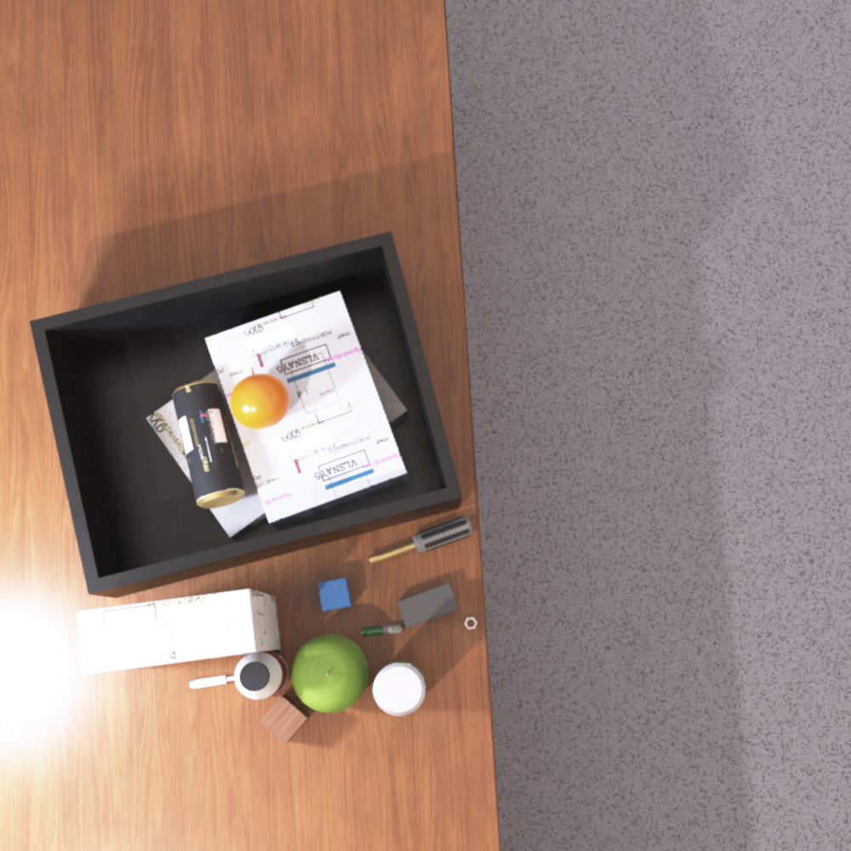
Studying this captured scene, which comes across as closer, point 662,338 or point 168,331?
point 168,331

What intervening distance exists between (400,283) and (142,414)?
34.3 centimetres

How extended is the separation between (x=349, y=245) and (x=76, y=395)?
354mm

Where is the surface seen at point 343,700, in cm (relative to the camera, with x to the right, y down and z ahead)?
(-8.7, 29.2, 132.6)

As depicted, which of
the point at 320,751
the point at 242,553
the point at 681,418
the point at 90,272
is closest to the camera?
the point at 242,553

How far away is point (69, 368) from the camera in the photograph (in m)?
1.41

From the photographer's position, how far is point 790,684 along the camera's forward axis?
6.547 ft

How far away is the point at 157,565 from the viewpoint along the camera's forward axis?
1.29 m

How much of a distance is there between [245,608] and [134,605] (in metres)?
0.11

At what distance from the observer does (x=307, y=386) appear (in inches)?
54.48

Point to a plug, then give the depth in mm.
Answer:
(211, 682), 1383 mm

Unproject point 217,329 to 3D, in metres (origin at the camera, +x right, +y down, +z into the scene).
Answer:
(-0.243, -0.112, 1.456)

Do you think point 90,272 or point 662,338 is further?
point 662,338

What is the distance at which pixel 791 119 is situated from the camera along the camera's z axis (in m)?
2.16

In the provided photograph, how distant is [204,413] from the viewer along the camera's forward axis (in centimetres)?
135.2

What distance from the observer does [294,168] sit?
58.78 inches

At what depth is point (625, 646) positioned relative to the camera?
2.00 meters

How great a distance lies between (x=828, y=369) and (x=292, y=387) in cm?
107.8

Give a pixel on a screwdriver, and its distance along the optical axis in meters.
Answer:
[430, 539], 1.397 meters
